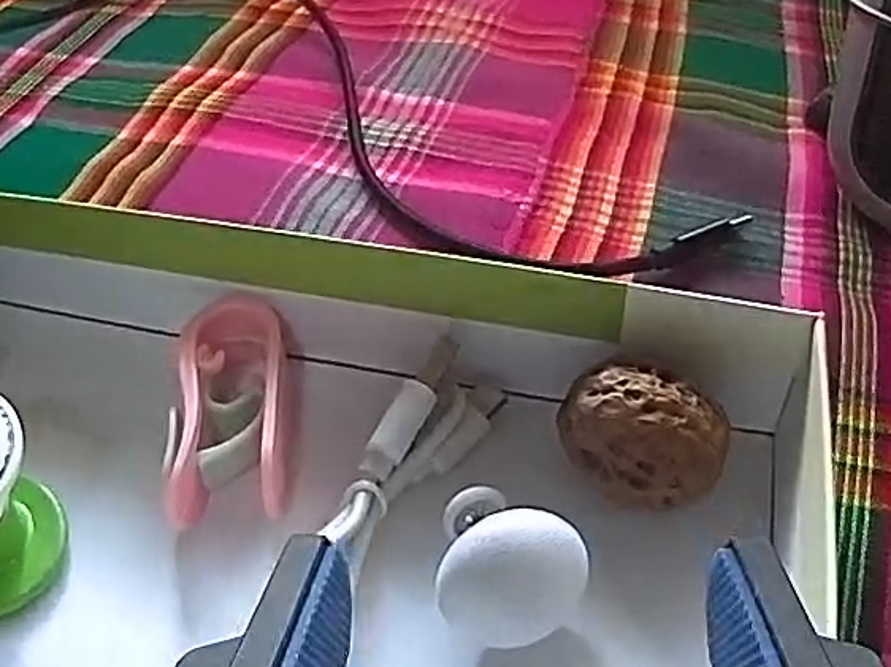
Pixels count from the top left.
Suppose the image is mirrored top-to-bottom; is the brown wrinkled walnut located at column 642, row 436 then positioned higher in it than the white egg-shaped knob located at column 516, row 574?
no

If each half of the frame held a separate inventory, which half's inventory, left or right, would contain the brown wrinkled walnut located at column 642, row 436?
right

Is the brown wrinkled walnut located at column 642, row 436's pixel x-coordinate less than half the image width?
no

